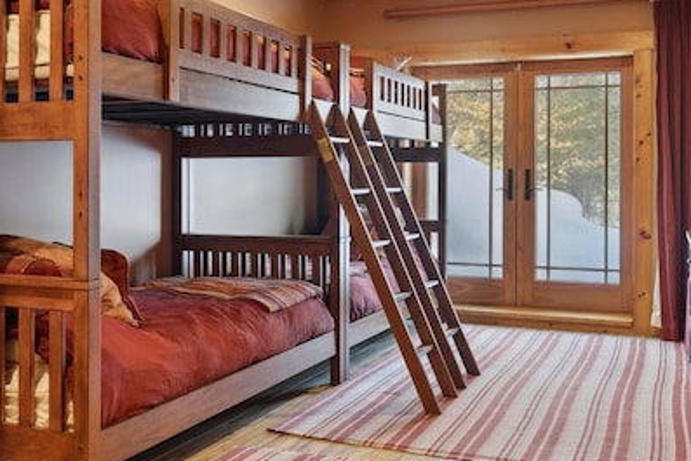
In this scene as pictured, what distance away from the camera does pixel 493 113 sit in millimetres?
6039

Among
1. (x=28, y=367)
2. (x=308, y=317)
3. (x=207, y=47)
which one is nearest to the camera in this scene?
(x=28, y=367)

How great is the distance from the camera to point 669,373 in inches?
176

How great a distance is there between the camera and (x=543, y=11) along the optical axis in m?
5.66

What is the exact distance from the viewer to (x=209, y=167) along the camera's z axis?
16.2 feet

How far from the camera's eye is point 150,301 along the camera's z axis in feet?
12.3

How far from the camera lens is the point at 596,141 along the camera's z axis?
5741 mm

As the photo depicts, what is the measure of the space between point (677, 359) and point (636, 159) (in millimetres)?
1431

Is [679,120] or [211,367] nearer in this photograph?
[211,367]

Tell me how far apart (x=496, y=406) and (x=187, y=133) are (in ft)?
7.96

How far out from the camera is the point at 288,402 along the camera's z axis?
392 cm

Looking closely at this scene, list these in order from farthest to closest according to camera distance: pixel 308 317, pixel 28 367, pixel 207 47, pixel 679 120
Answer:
pixel 679 120
pixel 308 317
pixel 207 47
pixel 28 367

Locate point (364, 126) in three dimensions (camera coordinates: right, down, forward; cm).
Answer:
(11, -60, 458)

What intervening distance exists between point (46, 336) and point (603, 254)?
14.0ft

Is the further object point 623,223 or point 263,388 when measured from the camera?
point 623,223

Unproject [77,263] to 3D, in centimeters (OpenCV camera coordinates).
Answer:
(-84, 10, 253)

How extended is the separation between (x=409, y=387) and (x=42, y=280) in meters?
2.16

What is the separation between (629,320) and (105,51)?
4294 mm

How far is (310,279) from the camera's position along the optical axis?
175 inches

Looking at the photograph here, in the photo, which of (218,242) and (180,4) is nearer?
(180,4)

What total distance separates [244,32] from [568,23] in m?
3.10

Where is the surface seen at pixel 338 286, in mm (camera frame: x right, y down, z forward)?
(-36, 291, 4230)

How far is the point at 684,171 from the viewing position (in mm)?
5287
